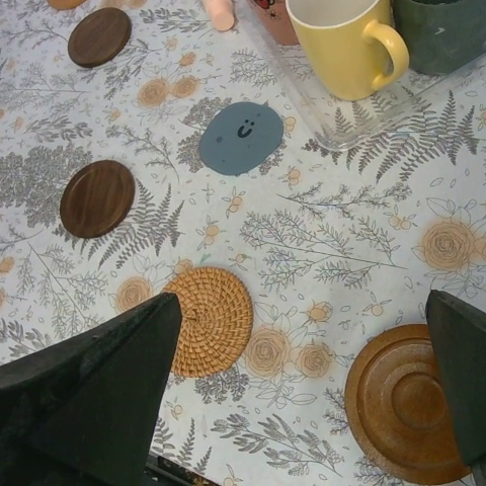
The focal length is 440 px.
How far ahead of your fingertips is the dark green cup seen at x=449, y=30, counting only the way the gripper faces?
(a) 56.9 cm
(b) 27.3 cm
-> (b)
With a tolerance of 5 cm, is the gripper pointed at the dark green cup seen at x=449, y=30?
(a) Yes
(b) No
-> (b)
